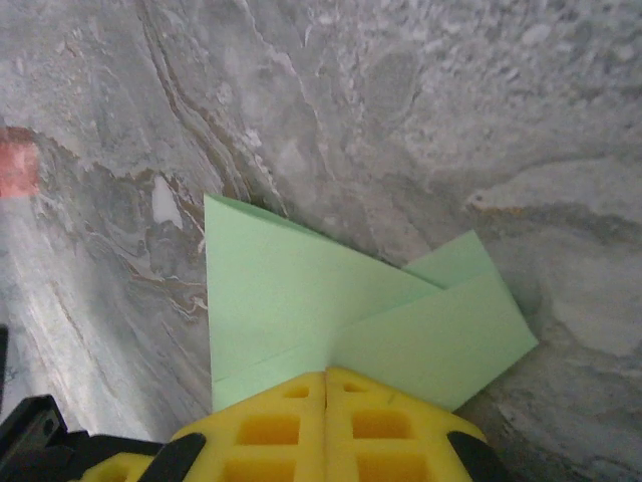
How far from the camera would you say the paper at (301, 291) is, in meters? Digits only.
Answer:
0.089
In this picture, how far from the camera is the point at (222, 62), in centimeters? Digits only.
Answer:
9.9
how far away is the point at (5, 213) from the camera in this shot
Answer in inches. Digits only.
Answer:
15.0
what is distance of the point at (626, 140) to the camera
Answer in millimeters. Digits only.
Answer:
48
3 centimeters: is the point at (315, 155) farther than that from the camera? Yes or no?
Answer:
Yes
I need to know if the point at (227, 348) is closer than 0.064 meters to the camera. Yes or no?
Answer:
No
